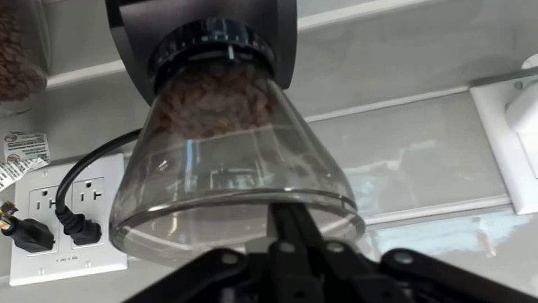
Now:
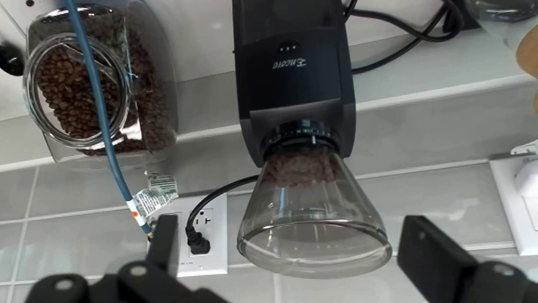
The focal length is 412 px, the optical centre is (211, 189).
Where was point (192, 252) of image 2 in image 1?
[75, 242]
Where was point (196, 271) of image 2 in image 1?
[82, 270]
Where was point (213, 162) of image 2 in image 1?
[103, 112]
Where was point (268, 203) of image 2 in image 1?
[159, 164]
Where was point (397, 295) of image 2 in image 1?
hidden
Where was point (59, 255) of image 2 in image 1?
out of view
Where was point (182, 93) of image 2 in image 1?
[53, 19]
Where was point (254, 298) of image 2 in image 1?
hidden
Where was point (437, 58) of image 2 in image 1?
out of view
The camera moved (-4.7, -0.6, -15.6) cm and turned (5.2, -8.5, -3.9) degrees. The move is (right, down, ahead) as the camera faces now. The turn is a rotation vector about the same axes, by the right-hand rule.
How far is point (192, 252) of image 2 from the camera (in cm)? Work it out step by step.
Same point in image 1: (75, 242)
Lens distortion: small
Corrected for the turn = (75, 242) rotated by (-5.2, 8.5, 3.9) degrees = (134, 271)
Disparity in x = 134 − 192 = -58 px
Pixels from centre = 134 − 211 = -77 px
Depth = (focal length × move right − pixels from centre × move ahead) / disparity = (412 × (-4.7) − (-77) × (-15.6)) / (-58) = (-1936.4 − 1201.2) / (-58) = -3137.6 / (-58) = 54.1 cm
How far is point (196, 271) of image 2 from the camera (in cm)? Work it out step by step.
Same point in image 1: (82, 270)
Lens distortion: small
Corrected for the turn = (82, 270) rotated by (-5.2, 8.5, 3.9) degrees = (138, 299)
Disparity in x = 138 − 196 = -58 px
Pixels from centre = 138 − 211 = -73 px
Depth = (focal length × move right − pixels from centre × move ahead) / disparity = (412 × (-4.7) − (-73) × (-15.6)) / (-58) = (-1936.4 − 1138.8) / (-58) = -3075.2 / (-58) = 53.0 cm
